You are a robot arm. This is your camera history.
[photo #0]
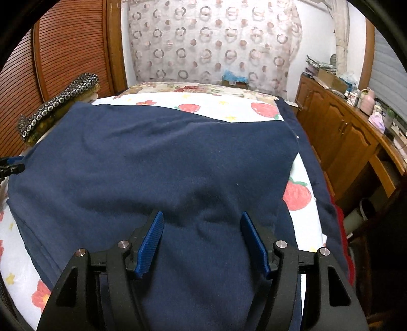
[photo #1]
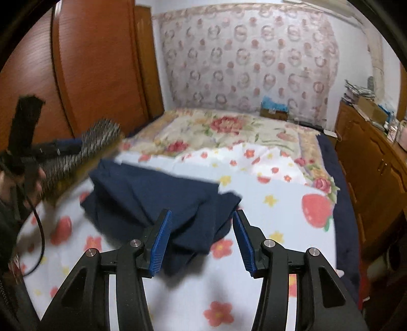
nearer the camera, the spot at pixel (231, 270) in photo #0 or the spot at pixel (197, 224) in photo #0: The spot at pixel (231, 270) in photo #0.
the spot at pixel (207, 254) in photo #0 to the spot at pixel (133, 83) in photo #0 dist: 262.9 cm.
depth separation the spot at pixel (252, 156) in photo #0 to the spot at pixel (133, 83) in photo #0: 187.3 cm.
